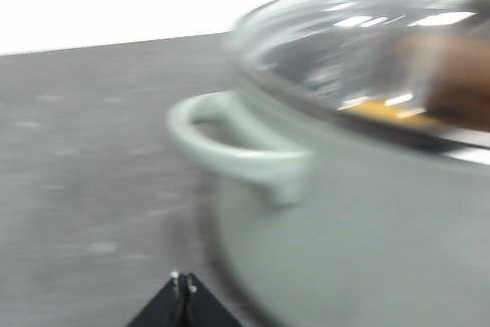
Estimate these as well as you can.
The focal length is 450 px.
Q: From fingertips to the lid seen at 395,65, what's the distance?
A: Roughly 0.284 m
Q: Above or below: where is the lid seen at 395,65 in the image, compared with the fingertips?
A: Above
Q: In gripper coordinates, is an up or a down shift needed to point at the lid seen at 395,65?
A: Up
